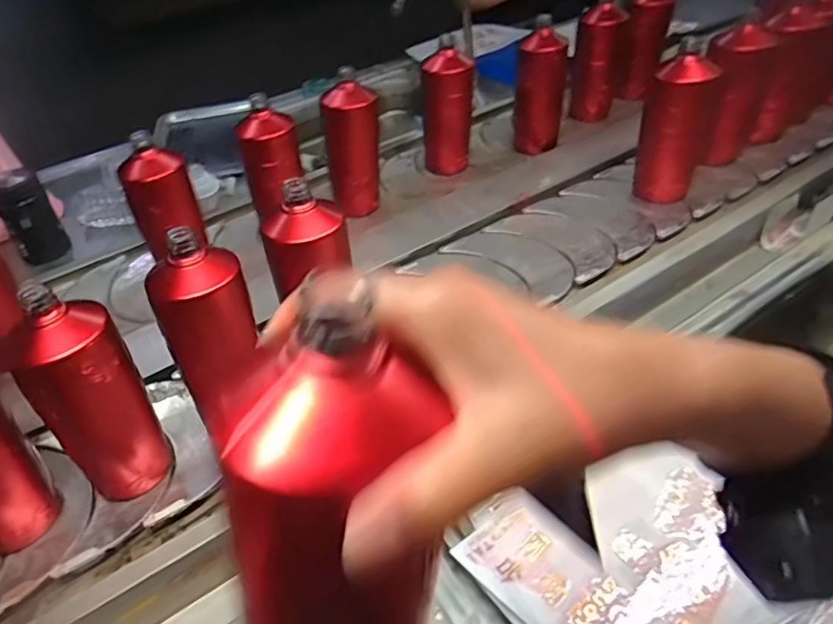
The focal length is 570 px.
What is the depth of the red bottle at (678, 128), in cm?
75.0
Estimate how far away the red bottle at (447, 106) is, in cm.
87.2
